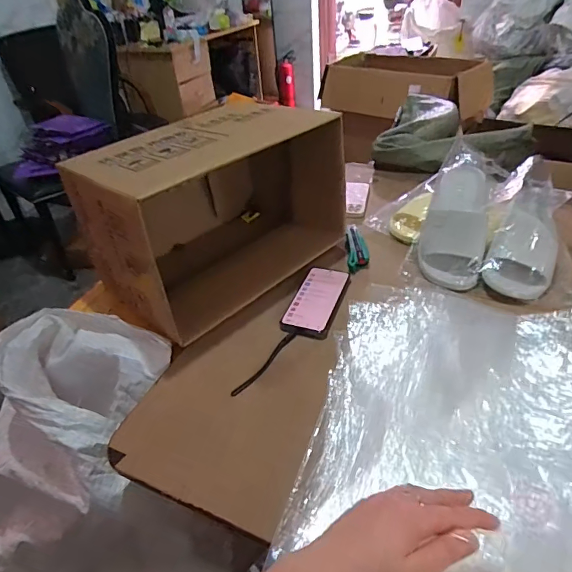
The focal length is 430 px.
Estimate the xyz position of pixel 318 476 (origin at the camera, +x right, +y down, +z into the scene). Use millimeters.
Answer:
(34, 202, 451)

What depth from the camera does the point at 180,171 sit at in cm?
59.9

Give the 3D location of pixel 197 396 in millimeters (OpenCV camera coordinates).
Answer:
(-121, 153, 587)

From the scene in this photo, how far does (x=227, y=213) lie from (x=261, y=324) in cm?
38.0

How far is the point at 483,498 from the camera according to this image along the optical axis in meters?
0.421

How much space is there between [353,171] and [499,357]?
79.0 centimetres

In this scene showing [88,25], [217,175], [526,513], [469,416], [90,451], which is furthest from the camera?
[88,25]

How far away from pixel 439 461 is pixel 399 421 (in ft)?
0.190

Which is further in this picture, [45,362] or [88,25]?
[88,25]

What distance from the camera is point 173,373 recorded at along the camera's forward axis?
2.051 ft

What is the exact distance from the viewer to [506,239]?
0.738 metres

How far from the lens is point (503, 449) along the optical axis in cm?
45.9

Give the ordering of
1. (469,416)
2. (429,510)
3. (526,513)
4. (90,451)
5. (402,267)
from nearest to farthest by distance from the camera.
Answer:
1. (429,510)
2. (526,513)
3. (469,416)
4. (90,451)
5. (402,267)

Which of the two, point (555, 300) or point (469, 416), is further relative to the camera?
point (555, 300)

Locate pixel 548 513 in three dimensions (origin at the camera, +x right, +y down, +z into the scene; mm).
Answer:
(252, 218, 408)

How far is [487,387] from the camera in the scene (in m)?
0.514

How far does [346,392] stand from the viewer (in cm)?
51.7

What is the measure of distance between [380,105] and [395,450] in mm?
2236

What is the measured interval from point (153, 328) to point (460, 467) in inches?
18.42

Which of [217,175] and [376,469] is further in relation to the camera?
[217,175]

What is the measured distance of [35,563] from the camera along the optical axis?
28.00 inches

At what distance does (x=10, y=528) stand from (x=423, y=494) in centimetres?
71.5

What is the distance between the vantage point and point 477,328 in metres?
0.565
